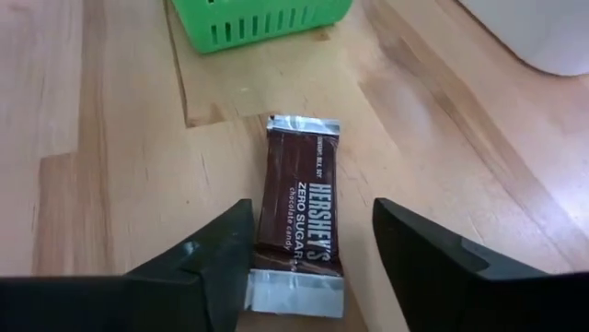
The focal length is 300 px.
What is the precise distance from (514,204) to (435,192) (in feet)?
0.11

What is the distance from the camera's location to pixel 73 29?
0.524ft

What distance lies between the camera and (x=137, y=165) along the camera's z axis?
12.0 cm

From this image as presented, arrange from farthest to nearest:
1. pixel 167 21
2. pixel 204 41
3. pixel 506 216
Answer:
pixel 167 21 > pixel 204 41 > pixel 506 216

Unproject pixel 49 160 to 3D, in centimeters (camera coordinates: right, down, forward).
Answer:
(-9.7, -0.2, 11.8)

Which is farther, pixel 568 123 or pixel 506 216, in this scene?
pixel 568 123

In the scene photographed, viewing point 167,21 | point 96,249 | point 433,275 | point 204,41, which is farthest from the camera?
point 167,21

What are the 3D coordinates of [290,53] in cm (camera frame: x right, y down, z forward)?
(-0.1, -6.1, 16.4)

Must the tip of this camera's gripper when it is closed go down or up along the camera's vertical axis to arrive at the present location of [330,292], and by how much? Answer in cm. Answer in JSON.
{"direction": "down", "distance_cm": 2.3}

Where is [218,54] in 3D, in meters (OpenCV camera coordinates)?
(-0.039, -0.058, 0.158)

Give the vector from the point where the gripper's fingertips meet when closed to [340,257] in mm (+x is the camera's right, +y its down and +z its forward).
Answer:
(7, 15, -1)

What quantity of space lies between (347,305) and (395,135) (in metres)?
0.08

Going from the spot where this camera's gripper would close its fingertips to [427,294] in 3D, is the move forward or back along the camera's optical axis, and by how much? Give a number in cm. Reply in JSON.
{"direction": "back", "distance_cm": 3.6}

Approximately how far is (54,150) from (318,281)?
11.6 centimetres

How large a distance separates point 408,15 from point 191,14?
14.0 centimetres

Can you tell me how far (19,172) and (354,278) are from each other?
0.13m

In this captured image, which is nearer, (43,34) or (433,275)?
(433,275)

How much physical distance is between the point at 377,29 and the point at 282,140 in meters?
0.11

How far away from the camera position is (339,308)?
0.311 ft

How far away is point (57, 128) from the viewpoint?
0.13 meters

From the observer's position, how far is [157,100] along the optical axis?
139 mm

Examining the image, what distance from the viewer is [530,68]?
0.576 feet

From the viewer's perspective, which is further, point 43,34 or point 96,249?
point 43,34

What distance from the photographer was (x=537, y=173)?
0.14 metres

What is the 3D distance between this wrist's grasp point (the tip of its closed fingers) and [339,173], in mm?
24

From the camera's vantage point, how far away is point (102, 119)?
131mm

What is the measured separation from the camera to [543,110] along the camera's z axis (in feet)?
0.52
